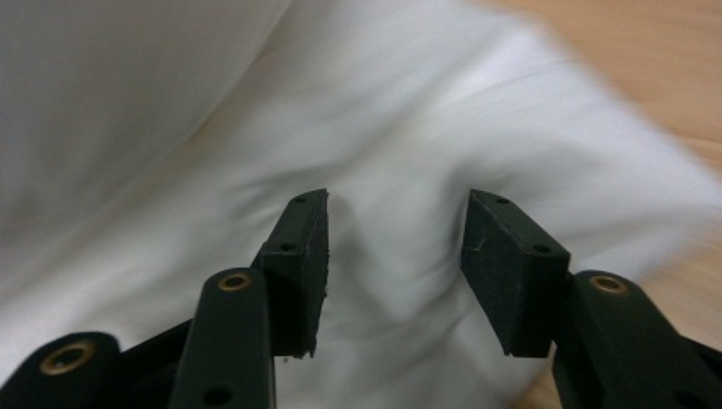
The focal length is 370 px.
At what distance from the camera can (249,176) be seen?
13.9 cm

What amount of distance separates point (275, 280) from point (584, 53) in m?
0.149

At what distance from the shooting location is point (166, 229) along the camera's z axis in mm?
135

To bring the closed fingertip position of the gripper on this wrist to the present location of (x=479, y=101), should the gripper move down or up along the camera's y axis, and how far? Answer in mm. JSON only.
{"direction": "up", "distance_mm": 46}

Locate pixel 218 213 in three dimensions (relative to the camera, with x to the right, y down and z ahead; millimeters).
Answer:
(-52, 3, 136)

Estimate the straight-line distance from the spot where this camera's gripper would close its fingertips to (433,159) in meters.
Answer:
0.031

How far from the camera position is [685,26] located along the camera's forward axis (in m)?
0.143

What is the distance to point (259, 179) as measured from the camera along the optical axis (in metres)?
0.139

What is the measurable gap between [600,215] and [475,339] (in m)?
0.062

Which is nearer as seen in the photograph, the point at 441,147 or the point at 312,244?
the point at 312,244

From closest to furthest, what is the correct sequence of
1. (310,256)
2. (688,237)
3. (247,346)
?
(247,346), (310,256), (688,237)

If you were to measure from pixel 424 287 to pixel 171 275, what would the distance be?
0.285 ft

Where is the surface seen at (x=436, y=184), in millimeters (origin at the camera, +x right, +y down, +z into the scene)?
(25, -7, 119)

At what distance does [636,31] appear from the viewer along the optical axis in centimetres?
14.7

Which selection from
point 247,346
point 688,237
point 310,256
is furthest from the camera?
point 688,237

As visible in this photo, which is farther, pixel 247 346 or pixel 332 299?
pixel 332 299

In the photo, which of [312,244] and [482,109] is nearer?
[312,244]

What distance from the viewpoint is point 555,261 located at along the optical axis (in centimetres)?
7.1

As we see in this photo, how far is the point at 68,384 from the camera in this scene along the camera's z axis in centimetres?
5.2

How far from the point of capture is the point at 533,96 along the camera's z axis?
13.9 cm

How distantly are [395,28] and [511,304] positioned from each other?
125 millimetres

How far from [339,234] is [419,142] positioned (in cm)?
4.3

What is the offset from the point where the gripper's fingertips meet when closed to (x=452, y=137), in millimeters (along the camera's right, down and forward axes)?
(23, -32, 15)

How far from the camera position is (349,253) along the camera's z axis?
0.392 feet

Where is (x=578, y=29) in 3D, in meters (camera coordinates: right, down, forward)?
(0.091, -0.073, 0.153)

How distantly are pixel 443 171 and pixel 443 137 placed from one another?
1.5 centimetres

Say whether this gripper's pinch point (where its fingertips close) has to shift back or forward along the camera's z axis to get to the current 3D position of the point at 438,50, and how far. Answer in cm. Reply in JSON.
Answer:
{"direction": "forward", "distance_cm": 3.1}
